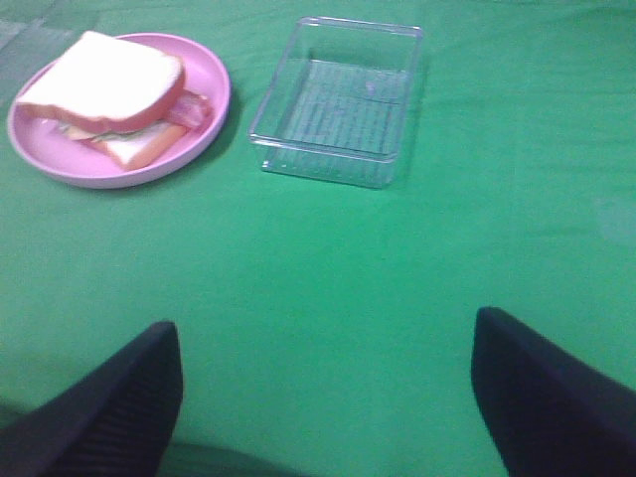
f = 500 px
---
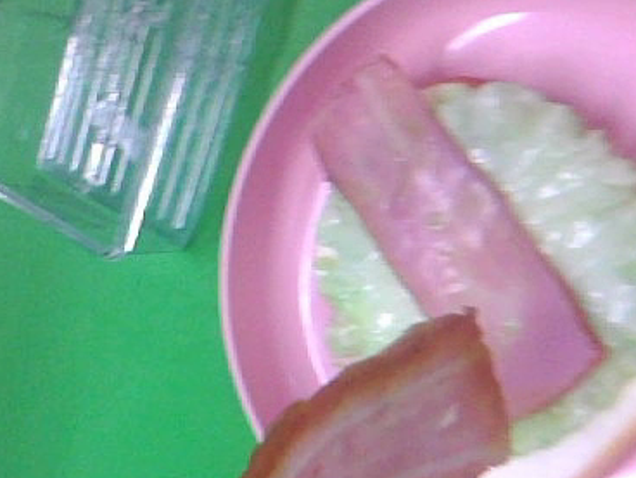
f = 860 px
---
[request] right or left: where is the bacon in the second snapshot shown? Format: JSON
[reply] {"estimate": "right"}
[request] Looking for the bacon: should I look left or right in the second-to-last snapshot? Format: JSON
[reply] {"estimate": "left"}
